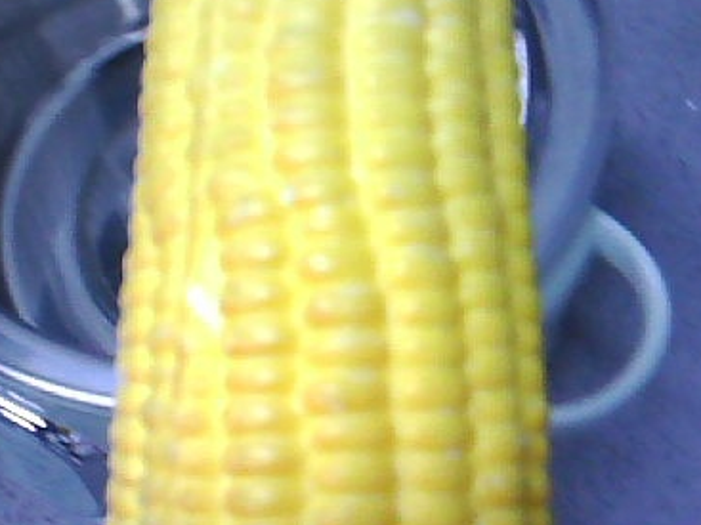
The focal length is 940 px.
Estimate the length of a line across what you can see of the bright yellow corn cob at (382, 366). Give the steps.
Actual size ~ 4.2 cm
Opposite edges: (122, 372), (540, 363)
Apparent size = sqrt((540 - 122)**2 + (372 - 363)**2) = 418 px
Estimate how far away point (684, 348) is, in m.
0.384
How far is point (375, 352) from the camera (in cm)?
8.4
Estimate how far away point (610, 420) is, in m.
0.371
